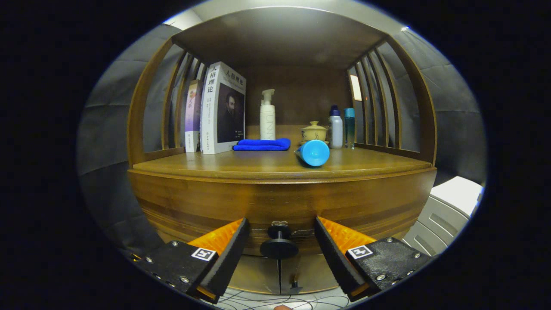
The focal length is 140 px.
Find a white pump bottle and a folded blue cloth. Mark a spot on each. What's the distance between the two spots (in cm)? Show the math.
White pump bottle: pixel (267, 115), depth ≈ 38.7 cm
Folded blue cloth: pixel (262, 144), depth ≈ 35.6 cm
Offset in the image plane ≈ 10.3 cm
Depth offset = 38.7 − 35.6 = 3.1 cm
Straight-line distance = √(offset in the image plane² + depth offset²) = √(10.3² + 3.1²) = 10.8 cm
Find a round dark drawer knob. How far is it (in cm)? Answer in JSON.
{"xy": [279, 244], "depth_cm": 10.6}
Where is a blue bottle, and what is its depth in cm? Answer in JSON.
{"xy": [313, 153], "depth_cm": 15.8}
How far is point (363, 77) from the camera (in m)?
0.323
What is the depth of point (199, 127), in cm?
32.4
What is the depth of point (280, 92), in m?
0.471
